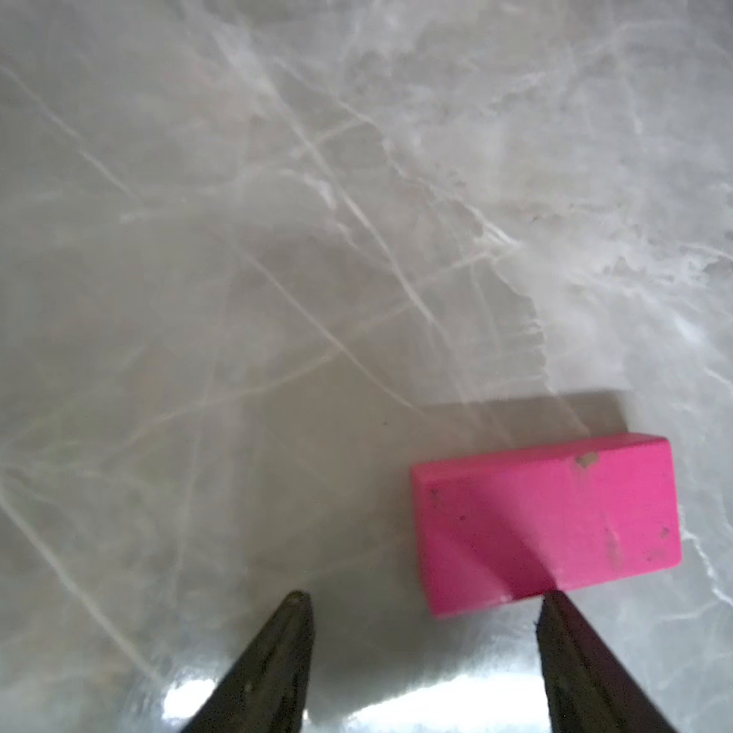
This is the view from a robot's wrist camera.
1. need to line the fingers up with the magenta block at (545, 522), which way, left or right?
right
